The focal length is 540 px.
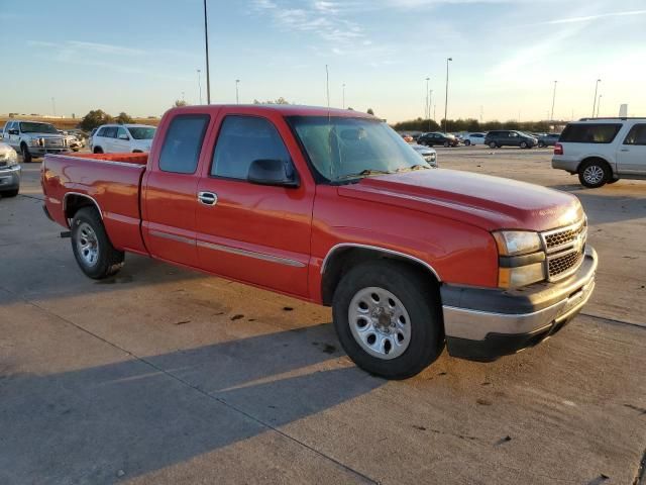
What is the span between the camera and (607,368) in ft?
12.8

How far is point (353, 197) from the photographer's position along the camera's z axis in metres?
3.72

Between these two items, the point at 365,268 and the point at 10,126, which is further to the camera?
the point at 10,126

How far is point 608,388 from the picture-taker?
143 inches

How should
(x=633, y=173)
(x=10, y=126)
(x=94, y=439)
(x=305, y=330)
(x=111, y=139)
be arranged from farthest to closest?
1. (x=10, y=126)
2. (x=111, y=139)
3. (x=633, y=173)
4. (x=305, y=330)
5. (x=94, y=439)

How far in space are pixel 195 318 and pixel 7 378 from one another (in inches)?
61.1

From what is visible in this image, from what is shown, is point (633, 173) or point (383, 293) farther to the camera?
point (633, 173)

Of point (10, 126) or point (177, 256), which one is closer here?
point (177, 256)

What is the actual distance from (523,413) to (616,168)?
13.6 metres

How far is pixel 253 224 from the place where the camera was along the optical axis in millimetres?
4289

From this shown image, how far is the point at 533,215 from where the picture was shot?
134 inches

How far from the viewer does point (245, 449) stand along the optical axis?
294 cm

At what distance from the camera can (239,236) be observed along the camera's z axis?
4.42 metres

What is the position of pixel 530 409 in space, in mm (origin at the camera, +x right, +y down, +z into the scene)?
(1303, 1049, 3385)

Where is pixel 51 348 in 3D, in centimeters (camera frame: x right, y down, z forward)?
(-213, 83, 423)

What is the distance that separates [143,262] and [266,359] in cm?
346

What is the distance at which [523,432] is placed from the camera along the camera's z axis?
3.13m

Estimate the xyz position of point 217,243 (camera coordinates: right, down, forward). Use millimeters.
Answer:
(-899, 4, 4594)

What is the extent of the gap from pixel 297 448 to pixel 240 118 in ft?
8.94

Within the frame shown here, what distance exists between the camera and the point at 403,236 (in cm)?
344

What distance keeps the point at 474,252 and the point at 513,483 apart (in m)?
1.26

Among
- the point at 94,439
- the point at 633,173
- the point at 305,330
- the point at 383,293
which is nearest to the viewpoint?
the point at 94,439

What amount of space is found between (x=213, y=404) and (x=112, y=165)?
322 cm
